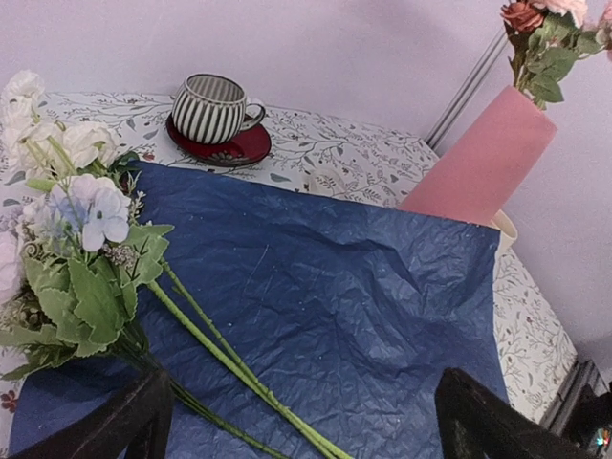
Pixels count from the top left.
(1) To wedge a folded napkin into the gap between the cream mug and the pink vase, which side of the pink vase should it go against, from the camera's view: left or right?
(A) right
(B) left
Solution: B
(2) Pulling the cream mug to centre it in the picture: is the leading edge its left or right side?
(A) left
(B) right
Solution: B
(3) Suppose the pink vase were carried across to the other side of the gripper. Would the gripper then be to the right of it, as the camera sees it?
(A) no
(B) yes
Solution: B
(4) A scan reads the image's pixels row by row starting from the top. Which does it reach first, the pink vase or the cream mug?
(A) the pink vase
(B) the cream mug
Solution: B
